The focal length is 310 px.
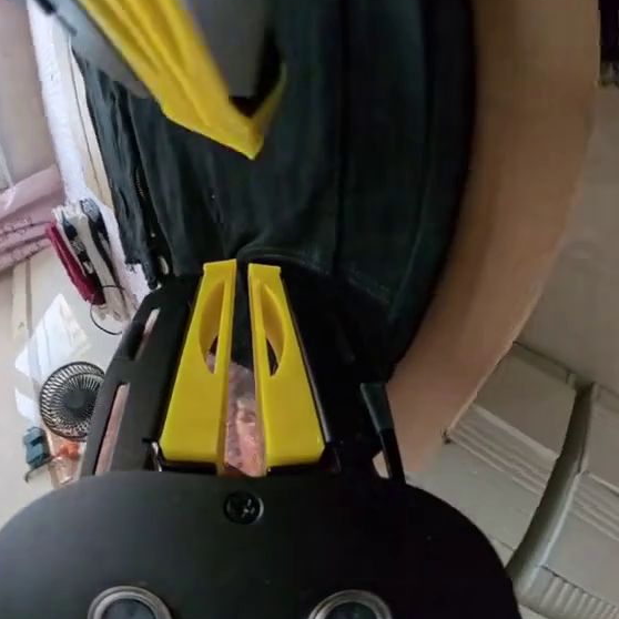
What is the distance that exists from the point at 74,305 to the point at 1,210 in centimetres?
126.5

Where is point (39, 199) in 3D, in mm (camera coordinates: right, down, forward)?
(-2235, -888, 1833)

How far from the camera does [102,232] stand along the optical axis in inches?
39.52

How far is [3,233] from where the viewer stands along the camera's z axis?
5.522 feet

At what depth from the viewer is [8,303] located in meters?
1.551

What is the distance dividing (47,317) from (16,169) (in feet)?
4.935

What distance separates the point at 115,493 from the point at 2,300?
268.5 cm

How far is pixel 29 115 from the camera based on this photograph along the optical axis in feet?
4.990

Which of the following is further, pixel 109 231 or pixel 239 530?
pixel 109 231

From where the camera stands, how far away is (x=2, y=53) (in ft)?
3.469

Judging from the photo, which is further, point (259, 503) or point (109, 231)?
point (109, 231)

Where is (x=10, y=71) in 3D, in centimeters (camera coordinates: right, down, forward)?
(-230.1, -188.9, 119.7)

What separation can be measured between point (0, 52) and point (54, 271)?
198.7cm

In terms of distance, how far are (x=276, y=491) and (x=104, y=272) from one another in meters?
1.312

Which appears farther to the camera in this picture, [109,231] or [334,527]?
[109,231]

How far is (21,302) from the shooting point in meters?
1.580

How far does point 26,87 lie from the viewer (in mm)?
1368

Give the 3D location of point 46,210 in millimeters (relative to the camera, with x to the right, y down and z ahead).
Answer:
(-2205, -802, 1906)

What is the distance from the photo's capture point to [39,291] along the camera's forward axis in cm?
167.3

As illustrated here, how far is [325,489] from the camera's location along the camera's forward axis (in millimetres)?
56

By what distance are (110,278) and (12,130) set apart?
6.918ft
